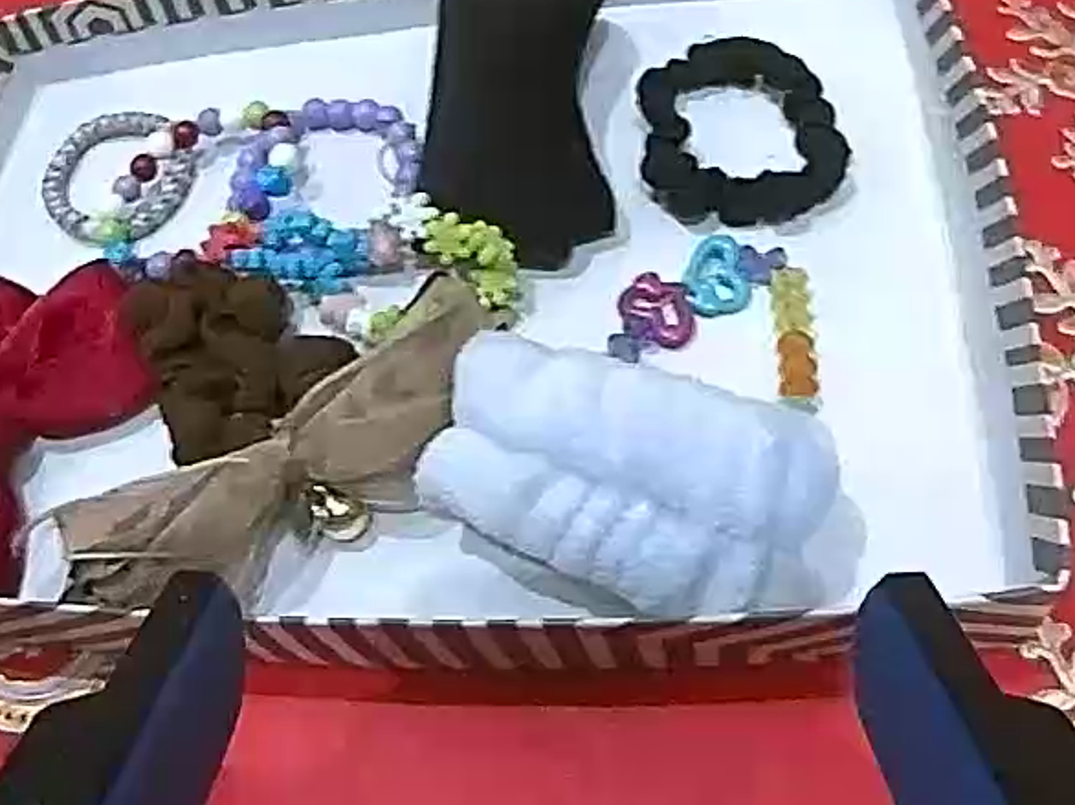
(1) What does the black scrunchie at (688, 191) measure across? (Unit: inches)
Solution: approximately 2 inches
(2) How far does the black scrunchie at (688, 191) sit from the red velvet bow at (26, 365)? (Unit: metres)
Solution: approximately 0.19 metres
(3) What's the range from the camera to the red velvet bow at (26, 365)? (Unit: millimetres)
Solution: approximately 298 millimetres
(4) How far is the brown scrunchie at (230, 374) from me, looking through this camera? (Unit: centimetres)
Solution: approximately 28 centimetres
